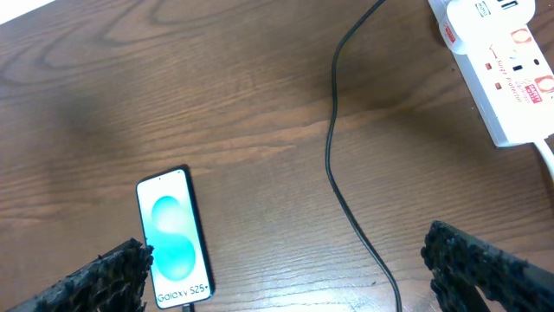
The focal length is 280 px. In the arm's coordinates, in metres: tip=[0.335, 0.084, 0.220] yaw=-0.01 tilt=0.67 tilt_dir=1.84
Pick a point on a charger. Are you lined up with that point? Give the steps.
Charger: at (487, 35)
Going straight down, the gripper lands at: (317, 228)
Error right in the picture ≈ 0.164 m
Error up in the picture ≈ 0.179 m
Picture right, in the arm's axes = (cos(yaw), sin(yaw)) = (cos(-0.01), sin(-0.01)) = (1.000, -0.010)
Picture up, in the arm's axes = (-sin(yaw), cos(yaw)) = (0.010, 1.000)
Move = error right × picture right + error up × picture up = 0.164 × (1.000, -0.010) + 0.179 × (0.010, 1.000) = (0.166, 0.177) m
Goal = tip + move = (0.335, 0.084) + (0.166, 0.177) = (0.501, 0.261) m
Distance to move = √(0.166² + 0.177²) = 0.243 m
Lined up (within 0.02 m)? 0.243 ≥ 0.02, so no
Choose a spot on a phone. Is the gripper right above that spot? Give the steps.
Phone: at (171, 228)
Going straight down, the gripper lands at: (317, 228)
Error right in the picture ≈ -0.175 m
Error up in the picture ≈ -0.003 m
Picture right, in the arm's axes = (cos(yaw), sin(yaw)) = (cos(-0.01), sin(-0.01)) = (1.000, -0.010)
Picture up, in the arm's axes = (-sin(yaw), cos(yaw)) = (0.010, 1.000)
Move = error right × picture right + error up × picture up = -0.175 × (1.000, -0.010) + (-0.003) × (0.010, 1.000) = (-0.175, -0.001) m
Goal = tip + move = (0.335, 0.084) + (-0.175, -0.001) = (0.160, 0.083) m
Distance to move = √((-0.175)² + (-0.001)²) = 0.175 m
Lined up (within 0.02 m)? 0.175 ≥ 0.02, so no
